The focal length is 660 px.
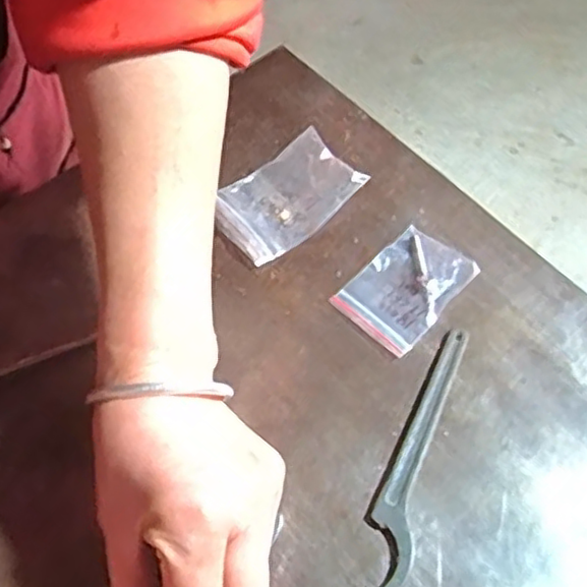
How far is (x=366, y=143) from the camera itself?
497 millimetres

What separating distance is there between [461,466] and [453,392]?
4.4 cm

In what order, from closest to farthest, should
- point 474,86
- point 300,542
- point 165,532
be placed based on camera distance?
point 165,532
point 300,542
point 474,86

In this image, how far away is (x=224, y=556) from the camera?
27.7cm

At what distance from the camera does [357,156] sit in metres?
0.49

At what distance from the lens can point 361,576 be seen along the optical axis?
0.34 m

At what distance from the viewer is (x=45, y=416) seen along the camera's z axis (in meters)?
0.40

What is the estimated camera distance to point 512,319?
411mm

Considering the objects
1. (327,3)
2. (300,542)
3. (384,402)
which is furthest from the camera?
(327,3)

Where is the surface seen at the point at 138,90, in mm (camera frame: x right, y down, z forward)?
(-70, -92, 305)

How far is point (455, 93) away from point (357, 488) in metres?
1.38

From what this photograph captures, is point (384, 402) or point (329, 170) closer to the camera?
point (384, 402)

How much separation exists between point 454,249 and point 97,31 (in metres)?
0.25

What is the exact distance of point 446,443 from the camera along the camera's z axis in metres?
0.38

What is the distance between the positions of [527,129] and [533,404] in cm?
124.6

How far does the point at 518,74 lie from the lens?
158.9cm

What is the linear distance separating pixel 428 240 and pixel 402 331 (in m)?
0.07

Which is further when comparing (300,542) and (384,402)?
(384,402)

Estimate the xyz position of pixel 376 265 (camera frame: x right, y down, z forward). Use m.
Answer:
(0.055, -0.019, 0.438)

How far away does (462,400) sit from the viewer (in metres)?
0.39

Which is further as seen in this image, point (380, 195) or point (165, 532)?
point (380, 195)

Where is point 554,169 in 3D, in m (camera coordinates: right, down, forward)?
(0.566, -0.268, 1.429)
